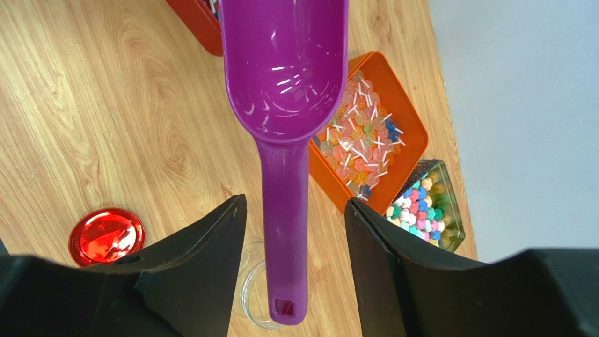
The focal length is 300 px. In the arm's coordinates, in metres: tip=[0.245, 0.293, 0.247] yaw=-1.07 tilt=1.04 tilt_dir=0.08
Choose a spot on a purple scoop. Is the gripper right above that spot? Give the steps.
Purple scoop: at (283, 34)
Where the gripper would land: (294, 202)
Offset right in the image ≈ -0.011 m
Offset up in the image ≈ 0.078 m
Image right, in the arm's axes = (cos(yaw), sin(yaw)) = (cos(-1.07), sin(-1.07)) = (0.480, -0.877)
Image up, in the arm's axes = (-sin(yaw), cos(yaw)) = (0.877, 0.480)
Move = offset right × image right + offset up × image up = -0.011 × (0.480, -0.877) + 0.078 × (0.877, 0.480) = (0.063, 0.047) m
Target = tip + move = (0.245, 0.293) + (0.063, 0.047) = (0.308, 0.340) m
Length of the move = √(0.063² + 0.047²) = 0.079 m
Lined up (within 0.02 m)? 0.079 ≥ 0.02, so no
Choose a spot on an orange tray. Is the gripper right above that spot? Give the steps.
Orange tray: at (371, 62)
Where the gripper would land: (294, 202)
Offset right in the image ≈ 0.263 m
Offset up in the image ≈ 0.182 m
Image right, in the arm's axes = (cos(yaw), sin(yaw)) = (cos(-1.07), sin(-1.07)) = (0.480, -0.877)
Image up, in the arm's axes = (-sin(yaw), cos(yaw)) = (0.877, 0.480)
Move = offset right × image right + offset up × image up = 0.263 × (0.480, -0.877) + 0.182 × (0.877, 0.480) = (0.286, -0.143) m
Target = tip + move = (0.245, 0.293) + (0.286, -0.143) = (0.531, 0.150) m
Length of the move = √(0.286² + (-0.143)²) = 0.320 m
Lined up (within 0.02 m)? 0.320 ≥ 0.02, so no
